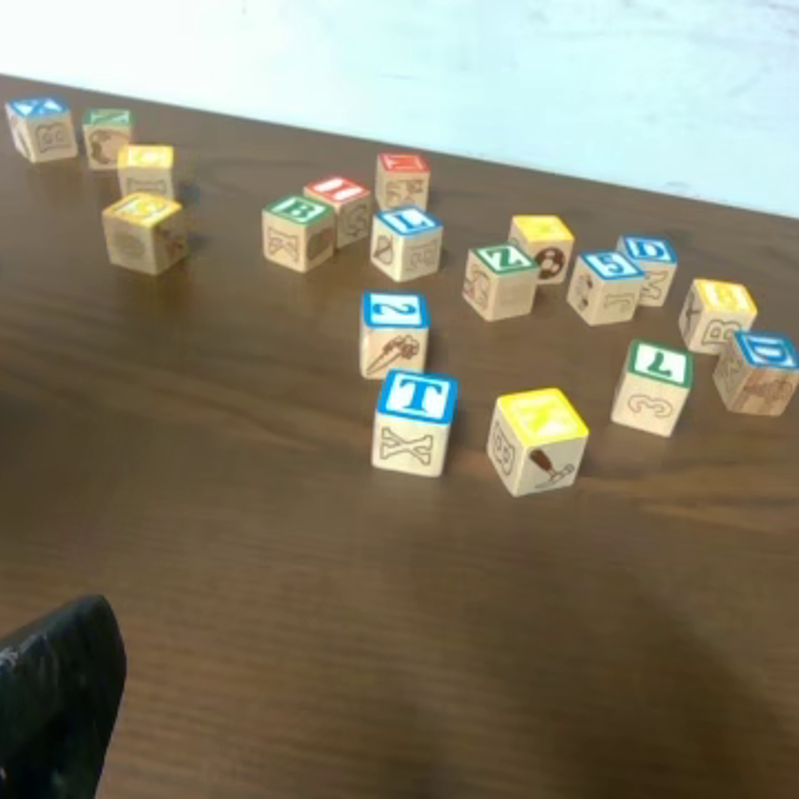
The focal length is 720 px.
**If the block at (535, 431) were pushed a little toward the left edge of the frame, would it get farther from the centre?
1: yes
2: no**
2

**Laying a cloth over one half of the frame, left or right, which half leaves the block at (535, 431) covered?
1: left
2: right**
2

